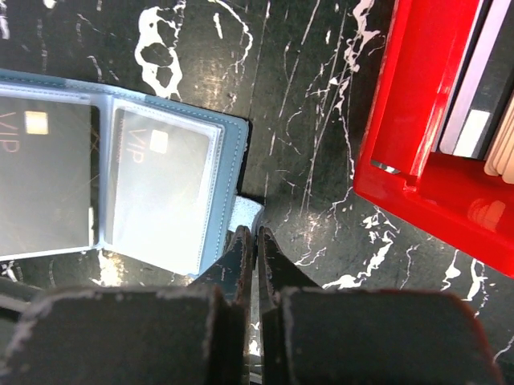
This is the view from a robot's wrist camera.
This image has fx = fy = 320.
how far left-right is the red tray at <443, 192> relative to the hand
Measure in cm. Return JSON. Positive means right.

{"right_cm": 7.0}

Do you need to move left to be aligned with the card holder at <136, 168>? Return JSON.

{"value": true}

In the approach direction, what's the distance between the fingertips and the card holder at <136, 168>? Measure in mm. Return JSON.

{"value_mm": 43}

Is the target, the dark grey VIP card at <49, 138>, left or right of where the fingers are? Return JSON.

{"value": "left"}

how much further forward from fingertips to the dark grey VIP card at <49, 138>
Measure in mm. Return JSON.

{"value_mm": 40}

